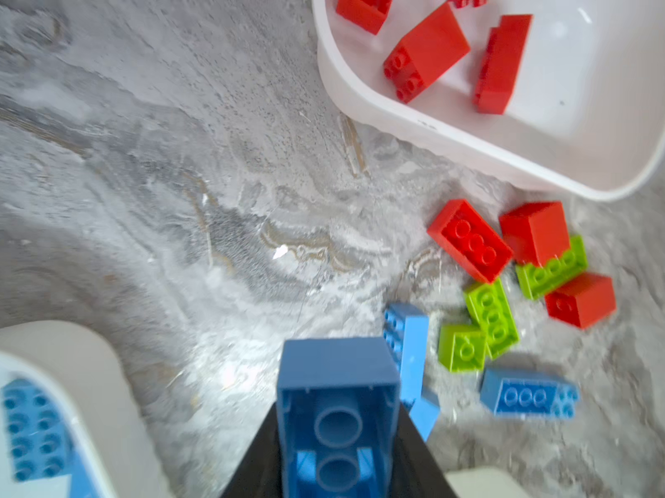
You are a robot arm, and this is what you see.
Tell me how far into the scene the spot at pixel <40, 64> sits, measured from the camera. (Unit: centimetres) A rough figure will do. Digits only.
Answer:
17
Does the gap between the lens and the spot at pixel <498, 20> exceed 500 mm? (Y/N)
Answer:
N
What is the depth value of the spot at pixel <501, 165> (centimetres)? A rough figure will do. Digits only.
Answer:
18
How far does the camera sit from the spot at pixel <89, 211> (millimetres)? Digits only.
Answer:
184
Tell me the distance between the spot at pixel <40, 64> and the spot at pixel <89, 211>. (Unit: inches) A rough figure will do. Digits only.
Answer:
3
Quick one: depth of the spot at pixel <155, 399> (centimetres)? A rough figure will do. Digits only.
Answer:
20
